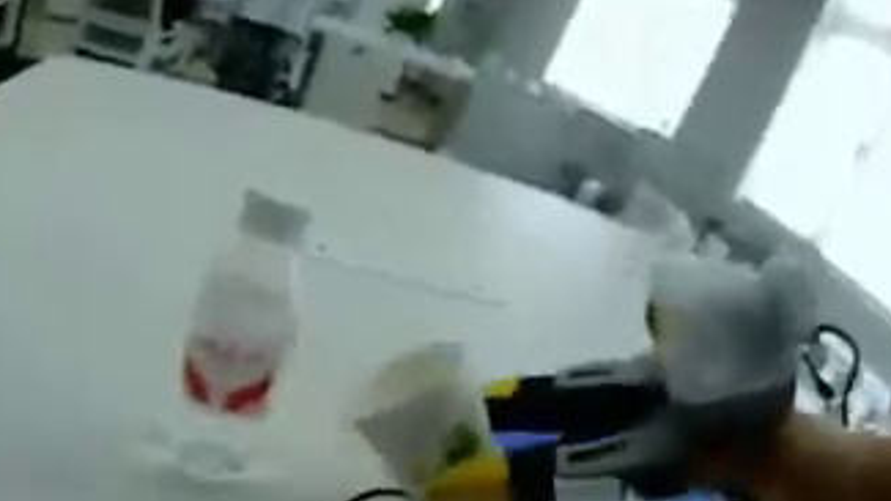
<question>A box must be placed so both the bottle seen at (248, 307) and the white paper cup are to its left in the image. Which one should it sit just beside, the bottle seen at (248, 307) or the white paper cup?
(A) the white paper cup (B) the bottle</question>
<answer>(A) the white paper cup</answer>
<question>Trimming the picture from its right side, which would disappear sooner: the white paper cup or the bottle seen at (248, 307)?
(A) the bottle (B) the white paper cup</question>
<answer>(B) the white paper cup</answer>
